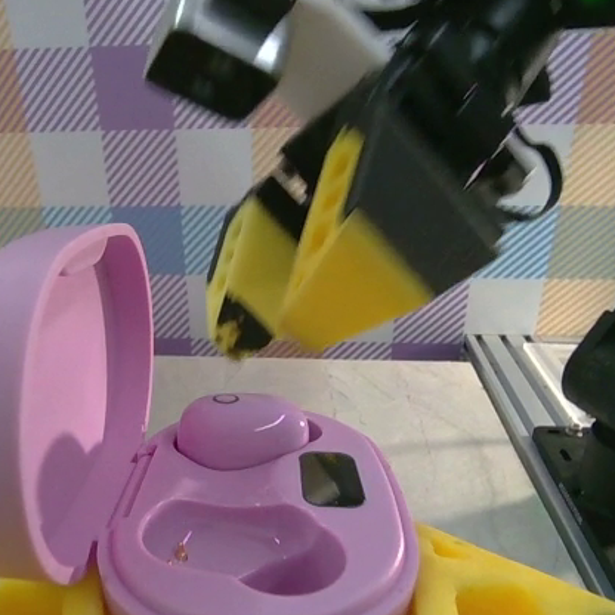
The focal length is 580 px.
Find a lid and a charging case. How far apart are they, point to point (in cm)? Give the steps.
Lid: pixel (43, 429), depth: about 7.5 cm
Charging case: pixel (256, 571), depth: about 7.0 cm
Gap in the image plane: about 3.2 cm
Depth gap = 7.5 - 7.0 = 0.5 cm
Total distance = sqrt(gap in the image plane^2 + depth gap^2) = sqrt(3.2^2 + 0.5^2) = 3.2 cm
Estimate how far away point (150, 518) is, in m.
0.073
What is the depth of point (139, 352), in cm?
10.1
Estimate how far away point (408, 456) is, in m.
0.515
